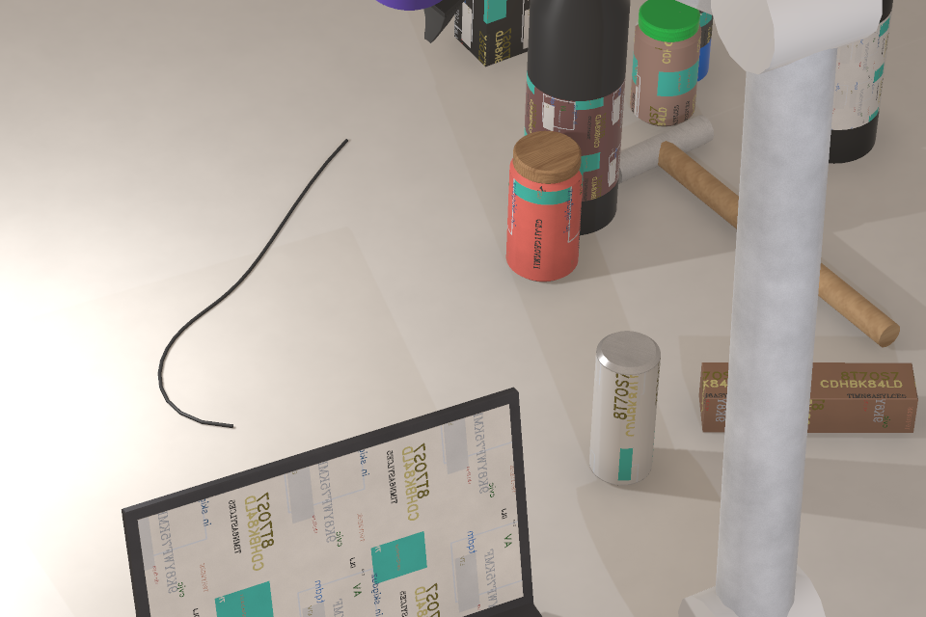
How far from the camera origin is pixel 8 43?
3445 millimetres

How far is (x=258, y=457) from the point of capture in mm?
3018

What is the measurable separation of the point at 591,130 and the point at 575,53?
89 millimetres

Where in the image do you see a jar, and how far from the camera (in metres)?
[666, 63], 3.314 metres

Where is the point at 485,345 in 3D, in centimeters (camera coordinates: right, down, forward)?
(2.0, 3.3, 313.1)

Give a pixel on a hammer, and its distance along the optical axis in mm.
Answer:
[724,204], 3251 mm

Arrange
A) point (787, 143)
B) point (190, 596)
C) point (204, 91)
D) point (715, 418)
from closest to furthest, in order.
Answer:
point (787, 143), point (190, 596), point (715, 418), point (204, 91)

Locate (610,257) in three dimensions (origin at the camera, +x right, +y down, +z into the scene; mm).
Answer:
(133, -46, 3224)

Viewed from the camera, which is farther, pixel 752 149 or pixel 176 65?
pixel 176 65

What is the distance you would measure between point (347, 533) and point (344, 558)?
0.073ft

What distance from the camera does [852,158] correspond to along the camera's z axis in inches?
131.31

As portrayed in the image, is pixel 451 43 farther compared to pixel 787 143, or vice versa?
pixel 451 43

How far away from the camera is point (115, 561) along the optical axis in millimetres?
2921

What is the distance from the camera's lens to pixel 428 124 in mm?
3364

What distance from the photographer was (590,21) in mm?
3092

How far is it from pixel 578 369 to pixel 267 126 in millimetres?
438

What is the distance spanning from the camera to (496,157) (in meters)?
3.330

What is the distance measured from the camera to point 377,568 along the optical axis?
2.795 metres

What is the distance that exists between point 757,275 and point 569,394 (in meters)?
0.641
